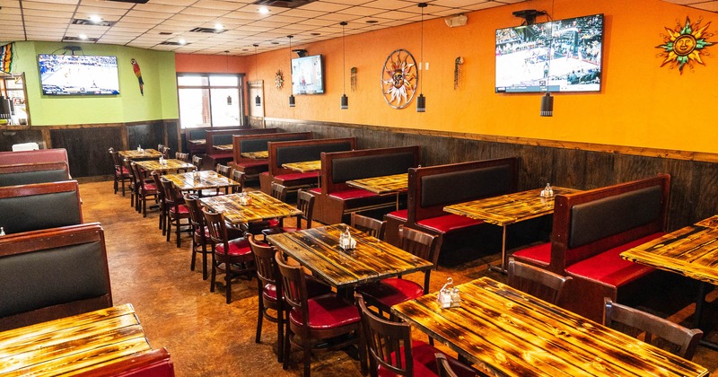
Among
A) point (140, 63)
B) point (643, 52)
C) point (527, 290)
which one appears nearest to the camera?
point (527, 290)

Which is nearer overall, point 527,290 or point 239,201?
point 527,290

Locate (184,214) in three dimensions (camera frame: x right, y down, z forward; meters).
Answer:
(-2.31, 0.35, 6.25)

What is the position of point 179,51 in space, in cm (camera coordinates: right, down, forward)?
(-484, -370, 1277)

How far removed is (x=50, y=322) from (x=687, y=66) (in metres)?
5.94

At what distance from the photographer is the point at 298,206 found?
5.56 m

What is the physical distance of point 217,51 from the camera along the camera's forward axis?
13.0 meters

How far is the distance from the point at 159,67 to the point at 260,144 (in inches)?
175

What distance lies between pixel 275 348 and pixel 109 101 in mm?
10020

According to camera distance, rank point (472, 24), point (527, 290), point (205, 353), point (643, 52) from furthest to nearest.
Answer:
point (472, 24), point (643, 52), point (205, 353), point (527, 290)

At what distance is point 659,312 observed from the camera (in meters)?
4.27

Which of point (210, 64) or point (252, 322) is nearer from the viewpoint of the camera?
point (252, 322)

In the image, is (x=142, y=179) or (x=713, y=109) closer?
(x=713, y=109)

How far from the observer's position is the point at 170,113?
1284 cm

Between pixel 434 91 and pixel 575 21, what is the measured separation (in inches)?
102

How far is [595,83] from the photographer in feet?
18.7

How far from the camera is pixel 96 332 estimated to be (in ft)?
7.61

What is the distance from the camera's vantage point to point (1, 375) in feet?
6.42

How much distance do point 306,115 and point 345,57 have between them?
220 centimetres

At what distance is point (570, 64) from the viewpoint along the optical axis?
233 inches

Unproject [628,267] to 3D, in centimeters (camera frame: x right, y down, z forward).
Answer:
(235, 68, 411)

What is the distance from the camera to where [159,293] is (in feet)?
16.0

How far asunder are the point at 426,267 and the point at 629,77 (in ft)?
12.7
